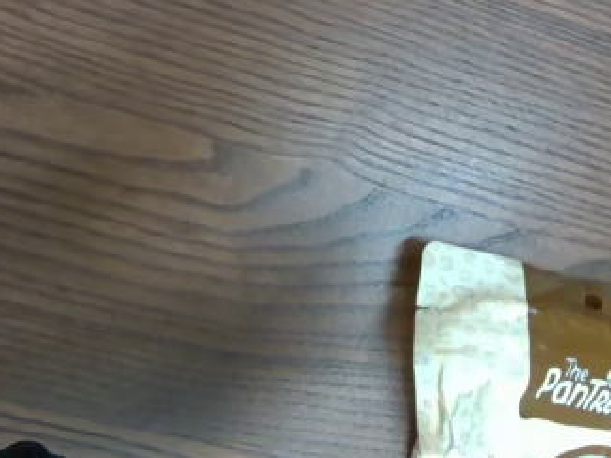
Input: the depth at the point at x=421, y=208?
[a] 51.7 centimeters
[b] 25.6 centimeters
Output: [b]
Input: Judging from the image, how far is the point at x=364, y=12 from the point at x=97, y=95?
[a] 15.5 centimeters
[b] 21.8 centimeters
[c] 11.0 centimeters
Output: [c]
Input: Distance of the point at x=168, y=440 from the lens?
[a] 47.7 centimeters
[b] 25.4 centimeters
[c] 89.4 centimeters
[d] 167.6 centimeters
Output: [b]
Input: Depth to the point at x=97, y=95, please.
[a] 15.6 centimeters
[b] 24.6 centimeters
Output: [b]
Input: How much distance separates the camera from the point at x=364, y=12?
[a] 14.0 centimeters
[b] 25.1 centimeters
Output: [b]
